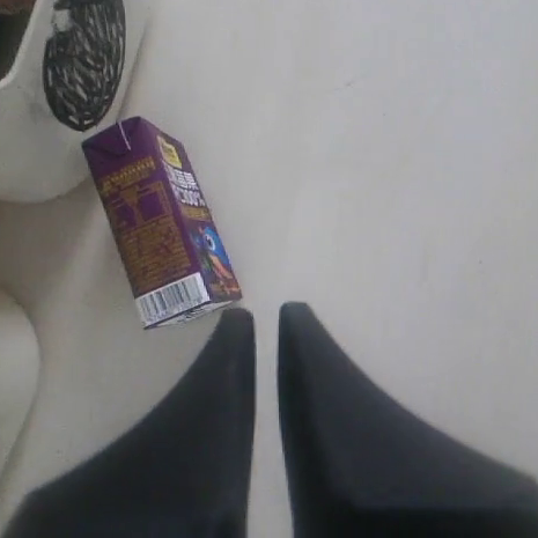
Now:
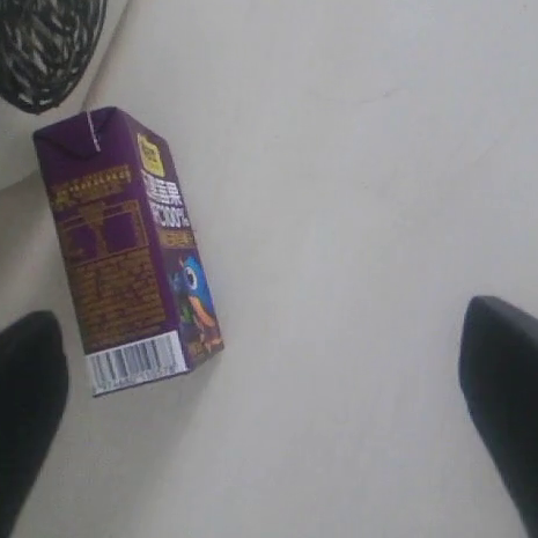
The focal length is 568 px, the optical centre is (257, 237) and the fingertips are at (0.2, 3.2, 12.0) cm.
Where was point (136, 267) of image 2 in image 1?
[165, 229]
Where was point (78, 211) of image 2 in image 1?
[119, 194]
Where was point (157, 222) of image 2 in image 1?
[178, 199]
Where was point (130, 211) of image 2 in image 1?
[156, 190]
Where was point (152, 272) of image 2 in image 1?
[177, 232]
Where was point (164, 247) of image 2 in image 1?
[185, 216]
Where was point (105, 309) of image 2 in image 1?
[146, 262]
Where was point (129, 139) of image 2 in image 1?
[150, 139]
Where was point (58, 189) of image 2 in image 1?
[103, 180]
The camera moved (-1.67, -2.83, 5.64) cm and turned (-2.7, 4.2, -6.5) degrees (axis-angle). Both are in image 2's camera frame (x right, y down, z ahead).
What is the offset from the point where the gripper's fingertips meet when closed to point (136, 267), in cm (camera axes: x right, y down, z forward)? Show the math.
Same point in image 1: (165, 229)
Lens distortion: small
With the camera's turn undone = (165, 229) rotated by (2.7, -4.2, 6.5) degrees = (125, 189)
Parallax in y = 189 - 267 = -78 px
Pixels from centre = 189 - 237 = -48 px
Depth = (focal length × move down - pixels from centre × move ahead) / parallax = (568 × (-2.83) - (-48) × 5.64) / (-78) = (-1607.44 - (-270.72)) / (-78) = -1336.72 / (-78) = 17.1 cm
Right of the camera = (x - centre x) × depth / focal length = (136 - 257) × 17.1 / 568 = -3.6 cm
Down from the camera = (y - centre y) × depth / focal length = (267 - 237) × 17.1 / 568 = 0.9 cm
From the fingertips = (right, down, depth) - fingertips = (-3.6, 0.9, 17.1) - (0.2, 3.2, 12.0) = (-3.8, -2.3, 5.1) cm
Is that point where the fingertips would close? no
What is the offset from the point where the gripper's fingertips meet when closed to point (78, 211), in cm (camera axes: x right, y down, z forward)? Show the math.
Same point in image 1: (119, 194)
Lens distortion: small
With the camera's turn undone = (119, 194) rotated by (2.7, -4.2, 6.5) degrees = (81, 148)
Parallax in y = 148 - 211 = -63 px
Pixels from centre = 148 - 237 = -89 px
Depth = (focal length × move down - pixels from centre × move ahead) / parallax = (568 × (-2.83) - (-89) × 5.64) / (-63) = (-1607.44 - (-501.96)) / (-63) = -1105.48 / (-63) = 17.5 cm
Right of the camera = (x - centre x) × depth / focal length = (78 - 257) × 17.5 / 568 = -5.5 cm
Down from the camera = (y - centre y) × depth / focal length = (211 - 237) × 17.5 / 568 = -0.8 cm
From the fingertips = (right, down, depth) - fingertips = (-5.5, -0.8, 17.5) - (0.2, 3.2, 12.0) = (-5.7, -4.0, 5.5) cm
Is that point where the fingertips would close? no
